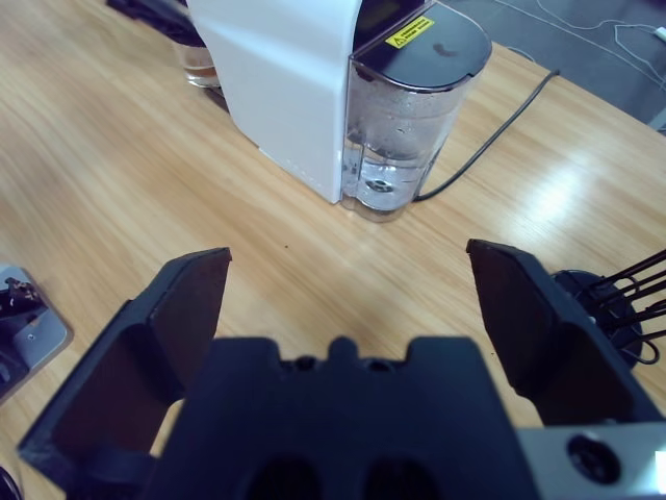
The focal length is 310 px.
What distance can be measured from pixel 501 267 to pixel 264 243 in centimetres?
27.2

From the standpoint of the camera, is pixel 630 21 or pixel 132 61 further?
pixel 630 21

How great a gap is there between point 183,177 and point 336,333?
25.5cm

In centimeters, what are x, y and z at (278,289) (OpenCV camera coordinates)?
(-6.4, 2.4, 31.1)

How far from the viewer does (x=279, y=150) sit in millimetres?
349

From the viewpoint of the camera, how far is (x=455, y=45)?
8.43 inches

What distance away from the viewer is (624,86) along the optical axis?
165.9 centimetres

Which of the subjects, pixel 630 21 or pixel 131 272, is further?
pixel 630 21

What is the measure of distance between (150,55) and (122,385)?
1.827 ft

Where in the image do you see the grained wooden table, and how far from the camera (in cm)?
(105, 177), 35.6 cm

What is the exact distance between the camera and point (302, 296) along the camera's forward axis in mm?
309

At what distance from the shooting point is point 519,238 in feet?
1.147

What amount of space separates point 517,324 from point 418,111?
0.177m

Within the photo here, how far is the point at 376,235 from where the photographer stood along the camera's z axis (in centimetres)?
34.2

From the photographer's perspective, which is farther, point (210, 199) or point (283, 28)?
point (210, 199)

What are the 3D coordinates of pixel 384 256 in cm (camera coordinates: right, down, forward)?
(4.6, -0.9, 33.2)

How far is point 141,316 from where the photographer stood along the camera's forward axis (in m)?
0.072

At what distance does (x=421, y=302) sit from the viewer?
313mm
